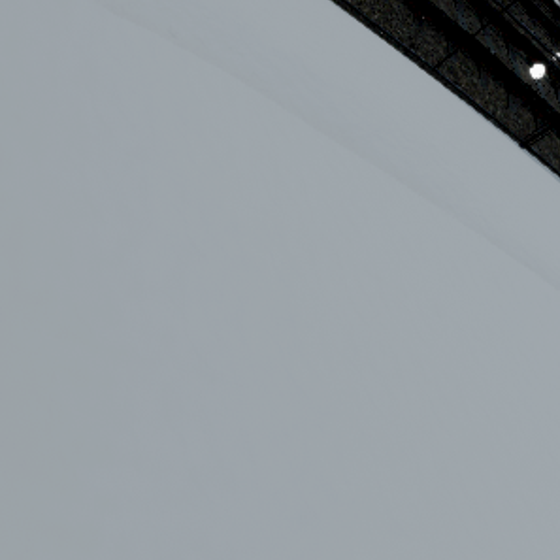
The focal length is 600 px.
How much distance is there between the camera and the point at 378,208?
495 centimetres

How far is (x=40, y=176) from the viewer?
285cm

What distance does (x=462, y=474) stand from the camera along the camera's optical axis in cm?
402

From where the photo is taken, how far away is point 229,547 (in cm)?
262

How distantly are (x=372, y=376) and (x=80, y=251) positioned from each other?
1980 millimetres

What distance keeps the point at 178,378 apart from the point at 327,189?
2.25 metres

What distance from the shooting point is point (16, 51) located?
312 cm

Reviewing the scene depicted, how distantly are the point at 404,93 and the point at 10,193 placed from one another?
17.8ft

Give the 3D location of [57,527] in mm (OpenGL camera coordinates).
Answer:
(-833, -914, -2170)

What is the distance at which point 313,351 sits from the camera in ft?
11.9

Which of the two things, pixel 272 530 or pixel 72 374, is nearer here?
pixel 72 374

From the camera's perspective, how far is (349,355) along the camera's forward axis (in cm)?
382

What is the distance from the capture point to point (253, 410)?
10.1 feet

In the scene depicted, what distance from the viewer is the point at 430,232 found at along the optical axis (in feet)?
17.6

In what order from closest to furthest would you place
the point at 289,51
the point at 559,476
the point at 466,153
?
1. the point at 559,476
2. the point at 289,51
3. the point at 466,153

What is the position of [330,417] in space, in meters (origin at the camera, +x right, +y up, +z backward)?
(0.25, -0.75, -3.44)

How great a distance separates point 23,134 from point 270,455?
2030mm

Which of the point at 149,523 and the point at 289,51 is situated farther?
the point at 289,51

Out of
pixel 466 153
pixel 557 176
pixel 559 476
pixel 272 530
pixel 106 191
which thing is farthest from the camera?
pixel 557 176

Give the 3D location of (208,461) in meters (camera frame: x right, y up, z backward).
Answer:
(-0.34, -0.82, -2.75)

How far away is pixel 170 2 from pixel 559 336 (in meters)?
4.60

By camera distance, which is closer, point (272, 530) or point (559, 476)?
point (272, 530)

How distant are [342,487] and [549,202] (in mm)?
6553
